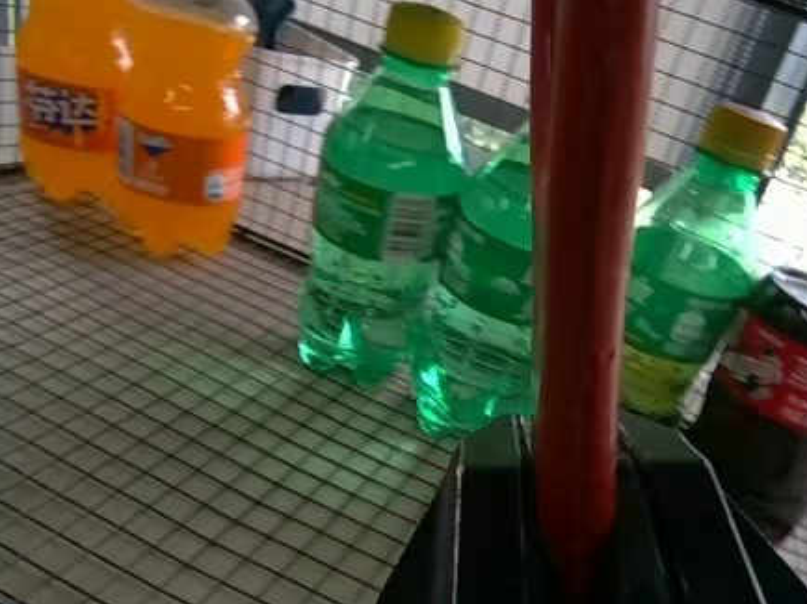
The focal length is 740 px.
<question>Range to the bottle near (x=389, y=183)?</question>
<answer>287 mm</answer>
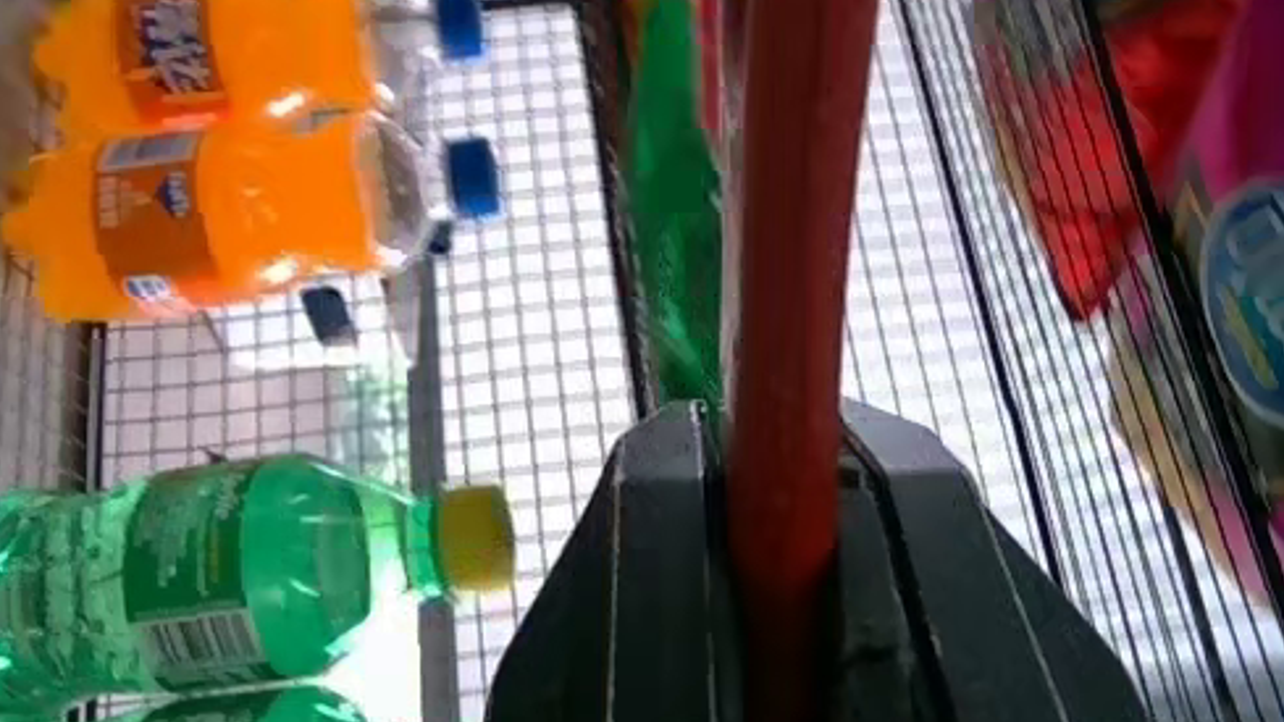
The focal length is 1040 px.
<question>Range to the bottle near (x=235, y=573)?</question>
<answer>282 mm</answer>
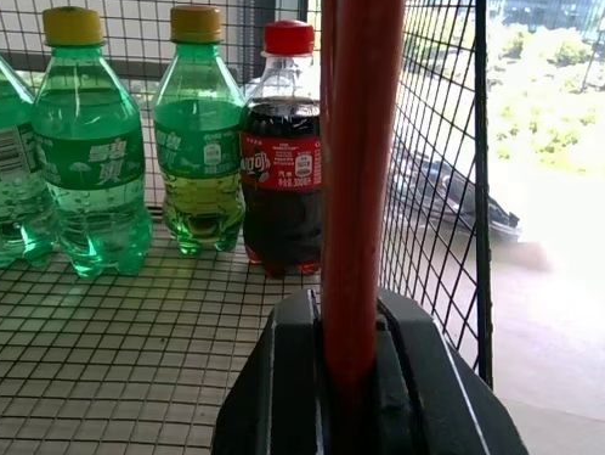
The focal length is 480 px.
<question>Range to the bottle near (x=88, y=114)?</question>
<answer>272 mm</answer>
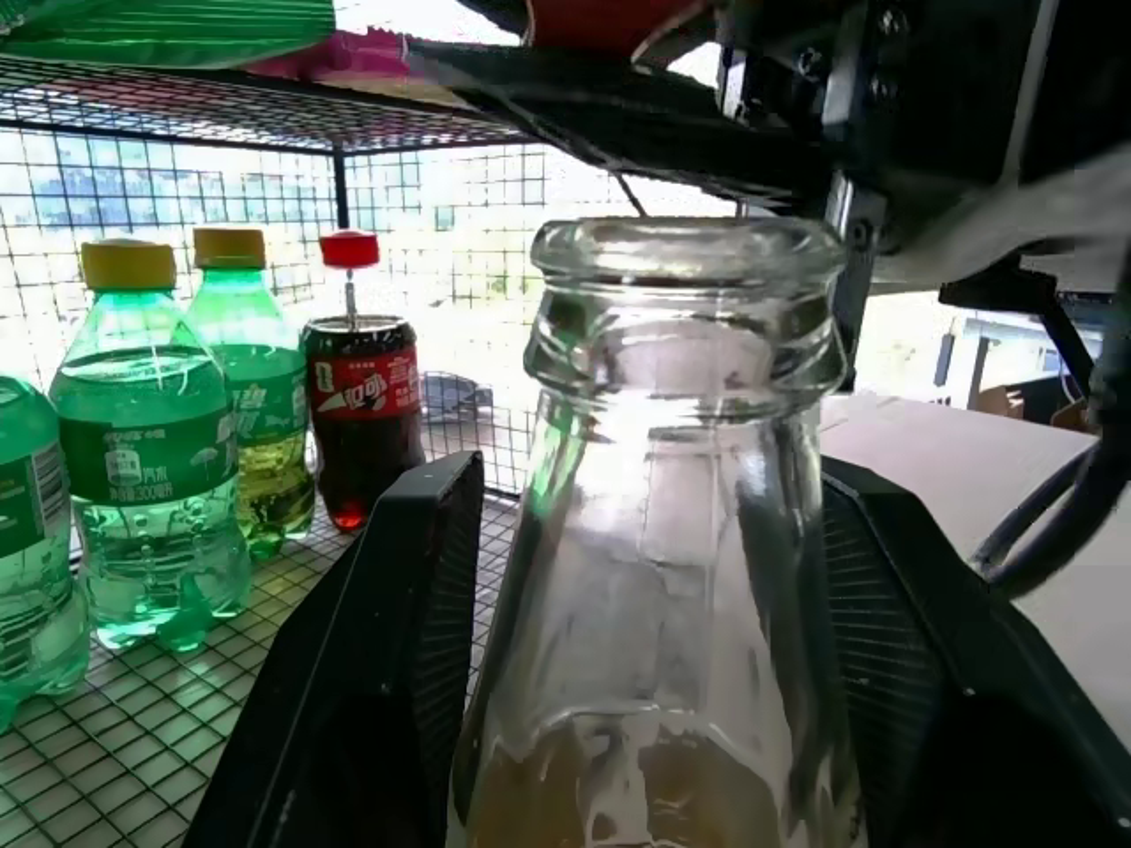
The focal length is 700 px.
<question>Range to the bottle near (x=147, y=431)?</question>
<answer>251 mm</answer>
